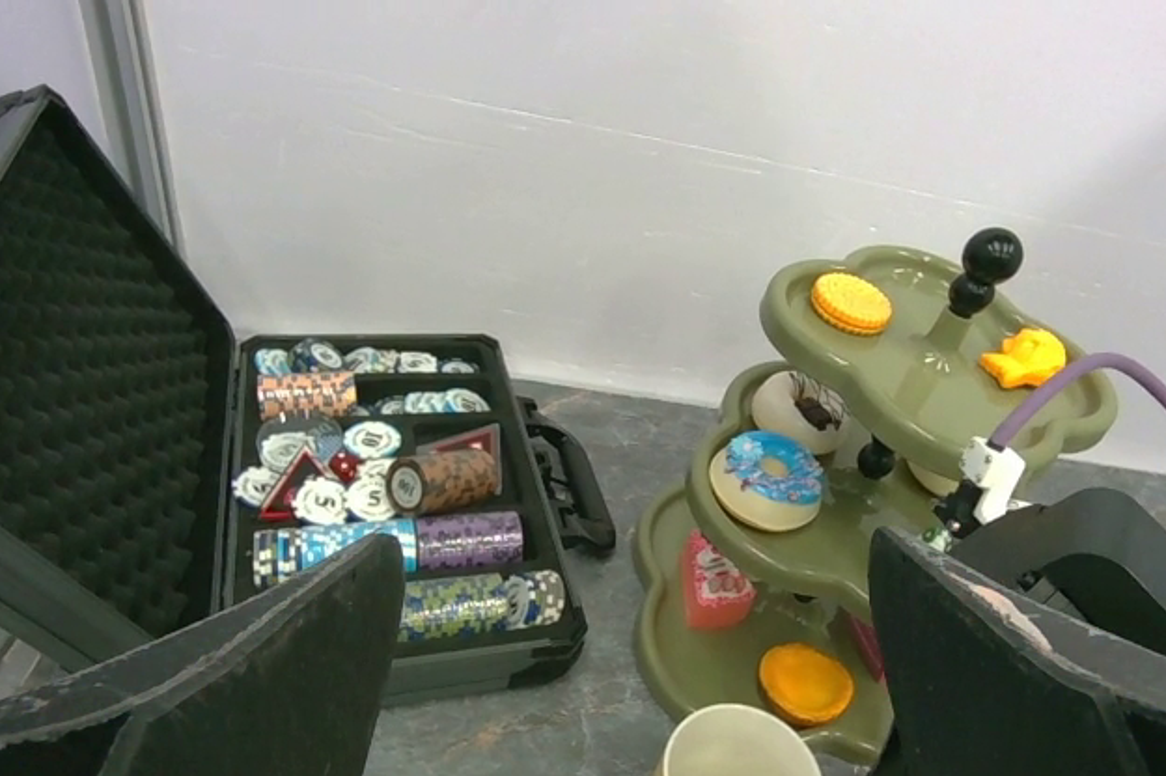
Which vertical line of a 3x3 composition grid lies closer to the blue donut: right or left?
right
Which way should the camera pan to push the blue donut further from the centre of the view, right or left?
left
